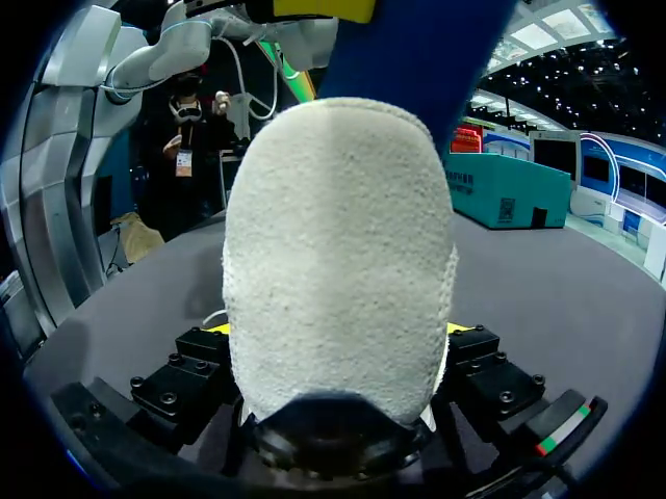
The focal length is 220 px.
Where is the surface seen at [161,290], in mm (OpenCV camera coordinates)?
(-197, 58, 184)

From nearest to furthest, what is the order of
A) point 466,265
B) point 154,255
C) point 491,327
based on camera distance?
point 491,327, point 466,265, point 154,255

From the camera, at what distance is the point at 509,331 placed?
121 millimetres

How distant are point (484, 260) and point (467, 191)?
24.1 cm

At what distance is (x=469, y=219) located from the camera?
1.330ft

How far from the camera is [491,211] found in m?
0.34

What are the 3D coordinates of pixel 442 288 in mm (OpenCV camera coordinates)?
(27, 13, 51)

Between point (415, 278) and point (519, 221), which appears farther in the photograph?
point (519, 221)

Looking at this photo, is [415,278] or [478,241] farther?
[478,241]

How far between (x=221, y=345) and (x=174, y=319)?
0.13 meters

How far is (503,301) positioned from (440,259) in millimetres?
172

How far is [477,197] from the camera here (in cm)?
38.0

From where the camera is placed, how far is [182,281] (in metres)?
0.21

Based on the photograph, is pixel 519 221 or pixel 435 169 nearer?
pixel 435 169

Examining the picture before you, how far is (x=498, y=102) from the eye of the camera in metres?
4.81

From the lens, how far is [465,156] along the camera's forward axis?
40.2 centimetres

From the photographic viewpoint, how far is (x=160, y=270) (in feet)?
0.75

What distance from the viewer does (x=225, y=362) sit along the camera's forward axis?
6.7 cm

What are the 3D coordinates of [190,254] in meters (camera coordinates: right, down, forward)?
(-0.223, 0.023, 0.283)

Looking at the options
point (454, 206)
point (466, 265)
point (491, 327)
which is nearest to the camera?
point (491, 327)

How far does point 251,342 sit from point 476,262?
0.26 meters

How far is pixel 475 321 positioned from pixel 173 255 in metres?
0.39

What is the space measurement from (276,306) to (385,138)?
4.7 centimetres
